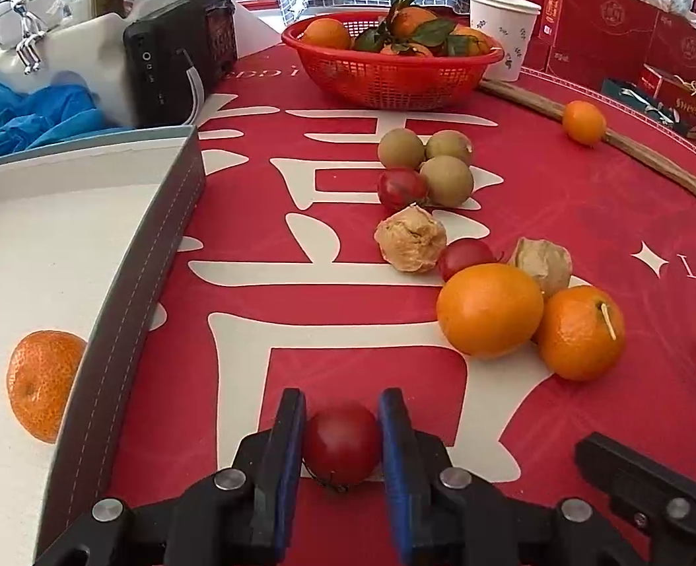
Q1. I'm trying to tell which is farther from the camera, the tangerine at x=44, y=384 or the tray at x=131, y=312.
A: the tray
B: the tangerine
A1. A

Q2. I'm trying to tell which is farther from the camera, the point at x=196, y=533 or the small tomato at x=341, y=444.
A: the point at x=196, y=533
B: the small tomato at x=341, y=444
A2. B

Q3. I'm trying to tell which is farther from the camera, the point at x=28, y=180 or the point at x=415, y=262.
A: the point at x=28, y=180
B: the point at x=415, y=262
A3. A

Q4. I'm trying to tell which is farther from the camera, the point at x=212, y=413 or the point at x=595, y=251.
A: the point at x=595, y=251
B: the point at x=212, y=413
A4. A

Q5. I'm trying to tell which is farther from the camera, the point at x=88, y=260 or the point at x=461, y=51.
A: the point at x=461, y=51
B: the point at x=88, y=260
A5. A

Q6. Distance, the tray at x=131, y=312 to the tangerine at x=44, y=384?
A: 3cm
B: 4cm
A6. B

